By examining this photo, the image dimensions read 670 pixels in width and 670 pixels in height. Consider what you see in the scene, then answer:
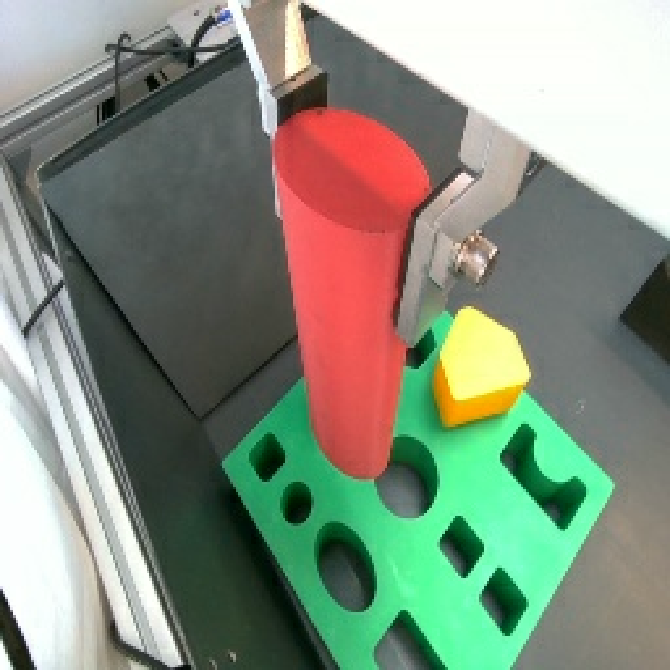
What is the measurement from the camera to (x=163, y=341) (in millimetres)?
392

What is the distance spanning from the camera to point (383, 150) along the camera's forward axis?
0.140 meters

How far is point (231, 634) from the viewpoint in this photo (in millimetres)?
251

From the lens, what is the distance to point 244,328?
1.393ft

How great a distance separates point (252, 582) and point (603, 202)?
53.1 centimetres

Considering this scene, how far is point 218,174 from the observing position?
39.5 centimetres

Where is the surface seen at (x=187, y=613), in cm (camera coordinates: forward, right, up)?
(22.5, -7.7, -11.5)

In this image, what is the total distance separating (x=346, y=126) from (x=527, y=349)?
363 mm

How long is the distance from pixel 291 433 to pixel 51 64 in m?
0.699

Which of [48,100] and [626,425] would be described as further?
[48,100]

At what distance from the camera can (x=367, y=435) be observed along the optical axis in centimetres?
20.3

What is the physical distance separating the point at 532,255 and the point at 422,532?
305mm

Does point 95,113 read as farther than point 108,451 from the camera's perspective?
Yes

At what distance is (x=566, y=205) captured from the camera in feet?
1.697

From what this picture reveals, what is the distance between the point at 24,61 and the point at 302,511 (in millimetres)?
736

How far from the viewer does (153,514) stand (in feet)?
0.817

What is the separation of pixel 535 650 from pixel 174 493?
297 millimetres

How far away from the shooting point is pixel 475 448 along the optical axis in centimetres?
34.3

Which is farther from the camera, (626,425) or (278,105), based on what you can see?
(626,425)

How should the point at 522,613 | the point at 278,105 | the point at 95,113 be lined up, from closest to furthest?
the point at 278,105 < the point at 522,613 < the point at 95,113

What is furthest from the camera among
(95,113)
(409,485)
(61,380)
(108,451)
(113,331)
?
(95,113)

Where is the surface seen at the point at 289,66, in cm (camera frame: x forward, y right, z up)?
(13.8, -1.3, 6.9)

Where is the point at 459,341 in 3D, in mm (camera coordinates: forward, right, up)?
(329, 106, -2)
